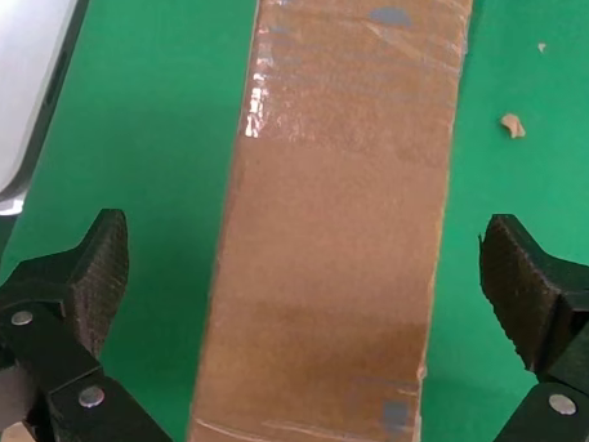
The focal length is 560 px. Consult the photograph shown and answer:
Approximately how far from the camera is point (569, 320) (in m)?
0.11

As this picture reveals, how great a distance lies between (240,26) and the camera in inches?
15.11

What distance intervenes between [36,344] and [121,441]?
0.03 meters

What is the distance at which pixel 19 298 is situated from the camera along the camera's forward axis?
0.11 metres

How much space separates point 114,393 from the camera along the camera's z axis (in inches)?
3.31

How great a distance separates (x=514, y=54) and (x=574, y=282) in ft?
1.00

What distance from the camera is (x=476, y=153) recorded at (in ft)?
1.26

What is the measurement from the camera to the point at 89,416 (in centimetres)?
8.0

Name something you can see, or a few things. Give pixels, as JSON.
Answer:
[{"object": "box", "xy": [353, 164]}]

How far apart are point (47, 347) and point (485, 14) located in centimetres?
37.8

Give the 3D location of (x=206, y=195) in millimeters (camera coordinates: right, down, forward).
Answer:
(-60, -18, 381)

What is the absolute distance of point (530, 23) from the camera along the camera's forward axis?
0.38m

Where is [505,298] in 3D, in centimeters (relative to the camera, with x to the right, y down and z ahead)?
(5.3, 1.9, 14.3)

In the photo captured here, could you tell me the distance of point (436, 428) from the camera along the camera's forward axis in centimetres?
37.7
